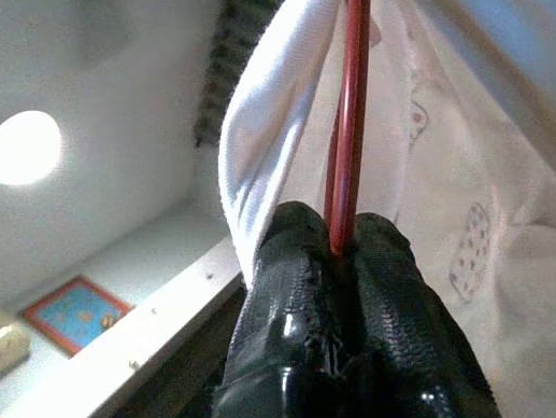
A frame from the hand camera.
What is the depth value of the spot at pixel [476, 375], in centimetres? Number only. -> 6
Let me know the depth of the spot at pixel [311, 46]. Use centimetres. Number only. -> 9
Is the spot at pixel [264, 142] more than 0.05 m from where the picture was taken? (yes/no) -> yes
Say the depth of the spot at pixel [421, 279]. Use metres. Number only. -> 0.07
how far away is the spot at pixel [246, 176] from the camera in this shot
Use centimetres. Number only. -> 9
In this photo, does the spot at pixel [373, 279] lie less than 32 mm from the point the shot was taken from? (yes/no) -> no
